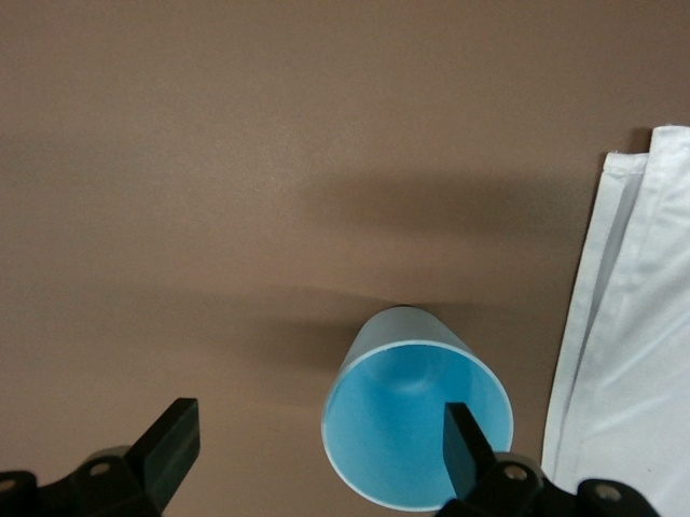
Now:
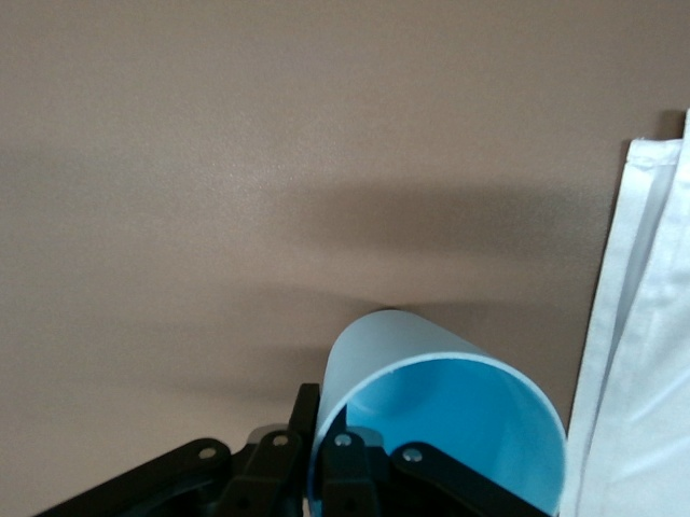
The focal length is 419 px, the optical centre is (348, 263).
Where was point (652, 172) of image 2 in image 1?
[624, 180]
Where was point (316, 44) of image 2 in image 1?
[346, 69]
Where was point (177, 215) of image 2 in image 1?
[227, 210]
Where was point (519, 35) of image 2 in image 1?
[515, 63]
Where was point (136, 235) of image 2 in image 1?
[192, 226]
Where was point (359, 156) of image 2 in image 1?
[380, 163]
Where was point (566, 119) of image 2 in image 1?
[553, 134]
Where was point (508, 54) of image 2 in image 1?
[506, 79]
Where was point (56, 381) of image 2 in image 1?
[123, 347]
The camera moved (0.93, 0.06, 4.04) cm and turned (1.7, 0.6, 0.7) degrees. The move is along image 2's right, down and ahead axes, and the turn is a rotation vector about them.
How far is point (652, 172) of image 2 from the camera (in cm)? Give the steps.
Match in image 1: (624, 180)
Lens distortion: small
With the camera's turn undone = (624, 180) rotated by (-1.7, -0.6, -0.7) degrees = (615, 190)
Shift in x = 615 - 652 = -37 px
Pixels from centre = 615 - 348 = 267 px
Depth = (focal length * move right - pixels from centre * move ahead) / shift = (419 * 0.93 - 267 * 4.04) / (-37) = (389.67 - 1078.68) / (-37) = -689.01 / (-37) = 18.6 cm
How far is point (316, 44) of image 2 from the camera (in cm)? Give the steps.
Match in image 1: (346, 69)
Lens distortion: small
With the camera's turn undone = (346, 69) rotated by (-1.7, -0.6, -0.7) degrees = (339, 84)
Shift in y = 84 - 44 = 40 px
Pixels from centre = 84 - 263 = -179 px
Depth = (focal length * move down - pixels from centre * move ahead) / shift = (419 * 0.06 - (-179) * 4.04) / 40 = (25.14 - (-723.16)) / 40 = 748.3 / 40 = 18.7 cm
